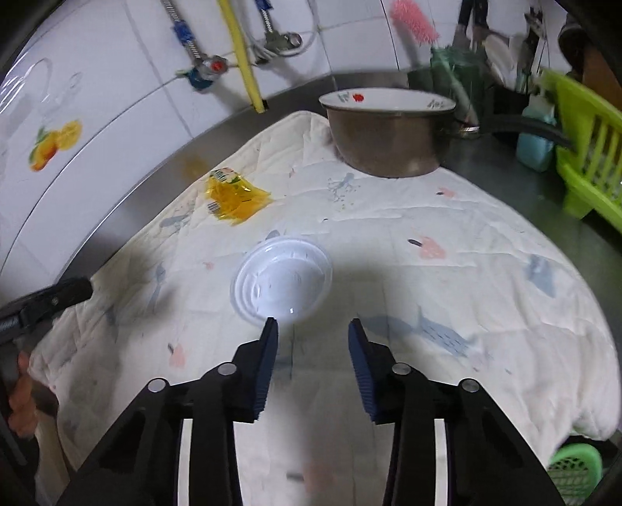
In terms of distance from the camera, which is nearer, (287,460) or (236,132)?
(287,460)

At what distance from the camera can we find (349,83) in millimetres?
366

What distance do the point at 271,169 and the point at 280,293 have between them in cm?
22.9

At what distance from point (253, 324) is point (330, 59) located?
508 millimetres

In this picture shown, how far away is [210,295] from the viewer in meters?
0.245

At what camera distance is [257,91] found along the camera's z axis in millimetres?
310

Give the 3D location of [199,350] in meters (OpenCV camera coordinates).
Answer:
(-0.107, 0.084, 0.205)

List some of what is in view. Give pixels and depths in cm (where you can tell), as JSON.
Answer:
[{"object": "green trash basket", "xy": [575, 472]}, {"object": "quilted cloth", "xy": [446, 280], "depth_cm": 17.7}, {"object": "utensil holder", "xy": [446, 74]}, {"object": "metal pot", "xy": [390, 132], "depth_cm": 22.3}, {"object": "white plastic lid", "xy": [281, 283], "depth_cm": 22.6}]

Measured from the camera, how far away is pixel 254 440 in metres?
0.142

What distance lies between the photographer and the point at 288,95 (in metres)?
0.340

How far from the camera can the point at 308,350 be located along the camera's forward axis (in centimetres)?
17.9

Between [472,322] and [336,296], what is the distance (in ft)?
0.382

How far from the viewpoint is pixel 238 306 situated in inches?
8.62

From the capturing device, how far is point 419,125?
20.7cm

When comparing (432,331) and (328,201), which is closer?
(432,331)

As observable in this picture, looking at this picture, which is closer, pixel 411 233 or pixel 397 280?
pixel 397 280

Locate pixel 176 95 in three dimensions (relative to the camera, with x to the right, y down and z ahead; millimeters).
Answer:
(-195, -248, 244)

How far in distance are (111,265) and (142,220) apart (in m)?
0.084
